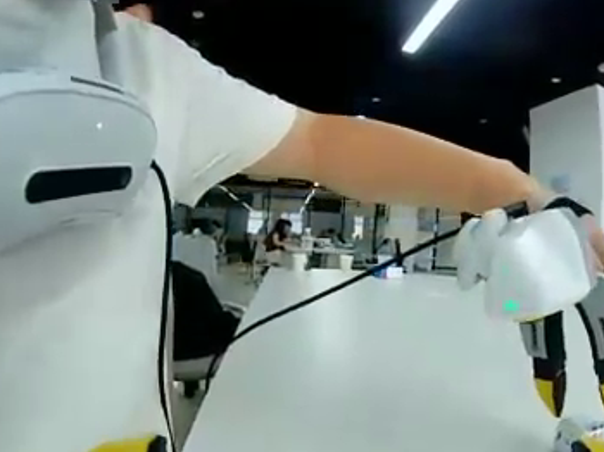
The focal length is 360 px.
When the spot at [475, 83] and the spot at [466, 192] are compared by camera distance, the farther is the spot at [475, 83].
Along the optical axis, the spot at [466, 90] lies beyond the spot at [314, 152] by 3.1 m.
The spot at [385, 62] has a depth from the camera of 3.4 m.
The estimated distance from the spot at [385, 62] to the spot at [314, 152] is 3.5 m.
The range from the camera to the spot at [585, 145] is 2.5 m.
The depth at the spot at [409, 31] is 2.5 m.
